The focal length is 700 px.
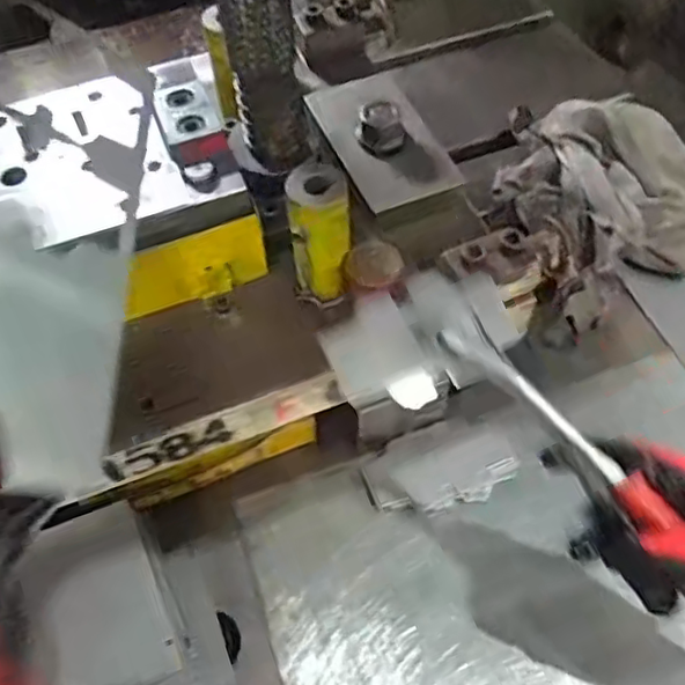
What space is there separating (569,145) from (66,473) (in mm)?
574

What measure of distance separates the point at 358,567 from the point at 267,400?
15.7cm

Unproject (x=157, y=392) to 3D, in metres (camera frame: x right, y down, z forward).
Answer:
(-0.129, 0.035, 0.494)

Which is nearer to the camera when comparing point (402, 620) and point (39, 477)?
point (39, 477)

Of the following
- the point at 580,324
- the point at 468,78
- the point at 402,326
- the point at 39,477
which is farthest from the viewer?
the point at 468,78

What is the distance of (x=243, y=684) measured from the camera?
0.50 m

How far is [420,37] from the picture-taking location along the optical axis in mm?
998

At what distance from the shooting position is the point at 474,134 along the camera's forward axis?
847mm

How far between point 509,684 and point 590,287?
361 millimetres

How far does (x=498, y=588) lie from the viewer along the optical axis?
523 mm

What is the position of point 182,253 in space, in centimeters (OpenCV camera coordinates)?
(-11.1, -6.1, 48.7)

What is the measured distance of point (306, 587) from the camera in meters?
0.53

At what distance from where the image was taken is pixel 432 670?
1.645 ft

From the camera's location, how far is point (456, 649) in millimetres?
507

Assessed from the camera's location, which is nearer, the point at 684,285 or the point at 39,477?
the point at 39,477

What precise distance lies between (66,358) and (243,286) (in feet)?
0.58

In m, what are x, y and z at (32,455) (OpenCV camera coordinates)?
(-0.152, 0.055, 0.346)

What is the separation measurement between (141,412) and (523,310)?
11.11 inches

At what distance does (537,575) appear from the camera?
1.717 ft

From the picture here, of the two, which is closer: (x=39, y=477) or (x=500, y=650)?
(x=39, y=477)

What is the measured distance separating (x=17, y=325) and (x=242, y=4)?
231 mm

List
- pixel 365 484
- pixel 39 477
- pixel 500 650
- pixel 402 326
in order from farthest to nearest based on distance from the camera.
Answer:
pixel 365 484 → pixel 500 650 → pixel 402 326 → pixel 39 477

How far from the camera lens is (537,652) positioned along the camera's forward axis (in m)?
0.51
